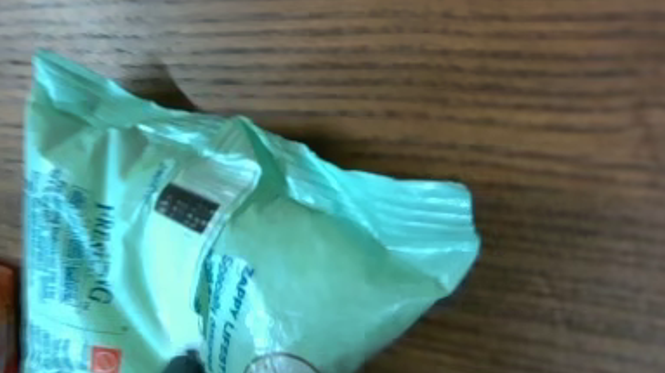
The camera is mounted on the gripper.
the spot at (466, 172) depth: 3.9 inches
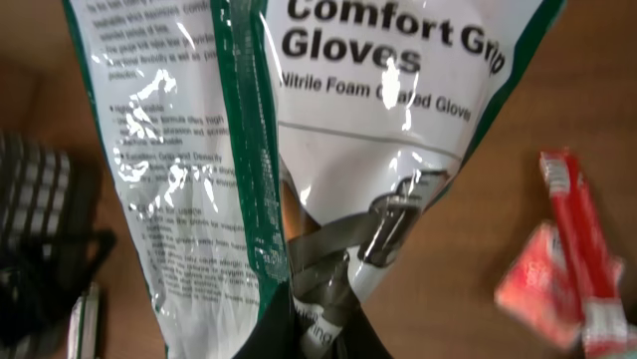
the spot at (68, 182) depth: 20.9 inches
